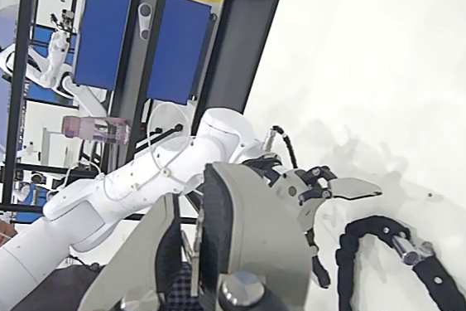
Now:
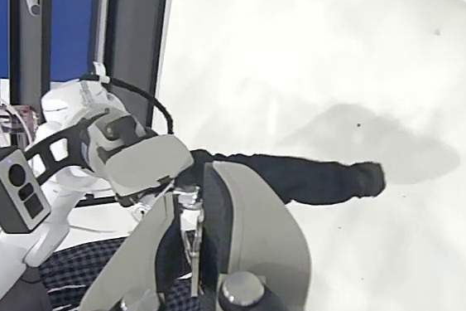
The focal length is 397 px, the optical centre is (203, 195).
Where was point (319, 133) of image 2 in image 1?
[388, 193]
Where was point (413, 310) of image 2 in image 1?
out of view
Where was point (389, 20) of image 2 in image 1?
out of view
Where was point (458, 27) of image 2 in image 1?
out of view
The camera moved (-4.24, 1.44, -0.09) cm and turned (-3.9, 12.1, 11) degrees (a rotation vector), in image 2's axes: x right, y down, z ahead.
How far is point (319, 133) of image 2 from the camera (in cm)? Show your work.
Match in image 1: (388, 193)
Lens distortion: small
Corrected for the turn = (388, 193) rotated by (3.9, -12.1, -11) degrees = (289, 142)
Shift in x = 289 - 319 = -30 px
Pixels from centre = 289 - 203 = 86 px
Depth = (focal length · move right - pixels from centre · move ahead) / shift = (397 · (-4.24) - 86 · (-0.09)) / (-30) = (-1683.28 - (-7.74)) / (-30) = -1675.54 / (-30) = 55.9 cm
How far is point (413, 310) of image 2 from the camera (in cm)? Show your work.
Match in image 1: out of view, so can't triangulate
Estimated depth ≈ 48.1 cm
